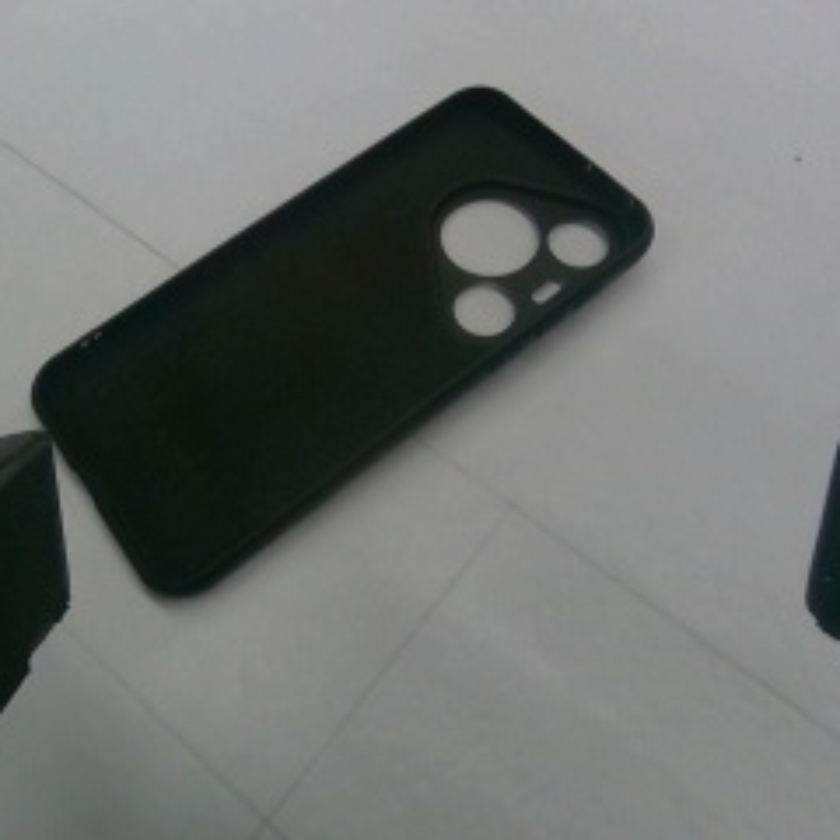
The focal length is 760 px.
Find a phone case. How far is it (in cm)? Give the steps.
Pixel: (218, 407)
Edges: (96, 496), (575, 154)
Span in pixels = sqrt((575 - 96)**2 + (496 - 154)**2) = 589 px
Actual span ~ 16.9 cm
Distance = focal length * actual span / span in pixels = 760 * 16.9 / 589 = 21.8 cm
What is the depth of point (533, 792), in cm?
16.6
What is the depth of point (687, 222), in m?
0.222
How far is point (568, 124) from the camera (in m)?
0.240
